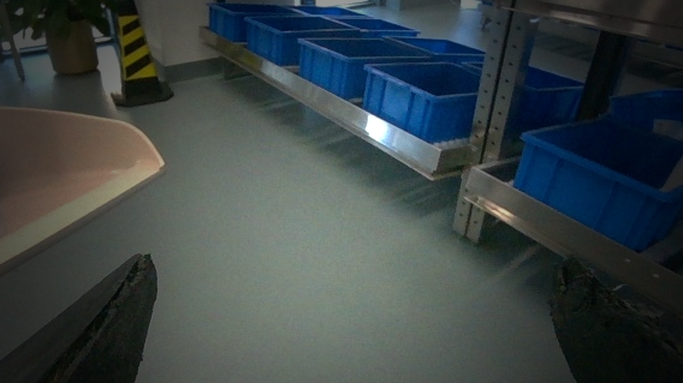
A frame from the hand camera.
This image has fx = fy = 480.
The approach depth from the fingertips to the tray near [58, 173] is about 17 centimeters.
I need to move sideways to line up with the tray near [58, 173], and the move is 16 centimeters to the left.
